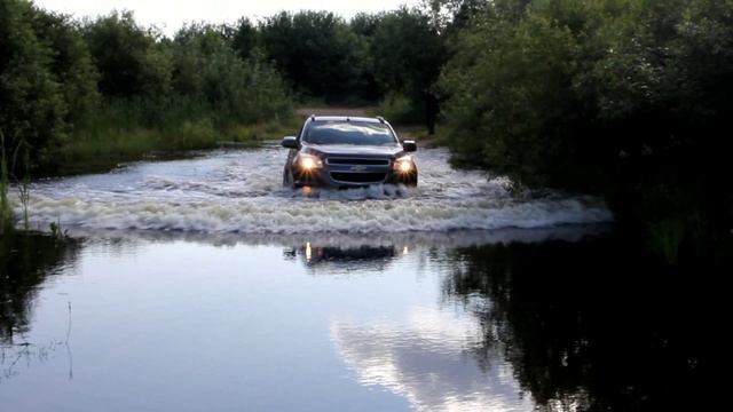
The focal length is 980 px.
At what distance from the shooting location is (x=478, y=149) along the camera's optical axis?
20734 mm

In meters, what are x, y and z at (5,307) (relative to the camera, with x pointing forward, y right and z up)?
(8.84, -3.26, -0.92)

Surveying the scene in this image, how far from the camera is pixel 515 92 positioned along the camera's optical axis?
52.7 feet

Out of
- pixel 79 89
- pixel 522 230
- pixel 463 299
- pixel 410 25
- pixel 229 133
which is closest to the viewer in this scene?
pixel 463 299

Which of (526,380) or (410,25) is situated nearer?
(526,380)

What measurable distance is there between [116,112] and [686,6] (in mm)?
23681

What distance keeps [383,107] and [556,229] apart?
40407mm

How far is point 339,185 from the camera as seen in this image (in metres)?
16.9

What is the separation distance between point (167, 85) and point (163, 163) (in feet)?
43.1

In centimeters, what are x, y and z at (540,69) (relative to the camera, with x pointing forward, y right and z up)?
(1600, 284, 224)

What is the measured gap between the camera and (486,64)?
59.5 feet

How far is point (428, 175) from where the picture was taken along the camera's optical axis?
22344mm

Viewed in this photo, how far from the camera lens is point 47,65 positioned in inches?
1038

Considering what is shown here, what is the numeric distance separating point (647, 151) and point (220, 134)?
23.6 metres

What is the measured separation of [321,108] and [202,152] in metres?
32.5

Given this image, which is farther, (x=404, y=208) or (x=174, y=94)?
(x=174, y=94)

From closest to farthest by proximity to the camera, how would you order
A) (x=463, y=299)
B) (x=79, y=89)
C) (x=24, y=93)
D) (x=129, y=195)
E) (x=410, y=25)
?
(x=463, y=299) → (x=129, y=195) → (x=24, y=93) → (x=79, y=89) → (x=410, y=25)

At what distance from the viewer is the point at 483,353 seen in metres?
7.52

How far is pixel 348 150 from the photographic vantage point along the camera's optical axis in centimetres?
1712

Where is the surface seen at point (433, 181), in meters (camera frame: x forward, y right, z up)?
(20.98, 1.44, 0.53)

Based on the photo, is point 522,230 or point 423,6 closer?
point 522,230

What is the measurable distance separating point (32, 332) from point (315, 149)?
31.5 feet

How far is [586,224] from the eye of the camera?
50.2 ft
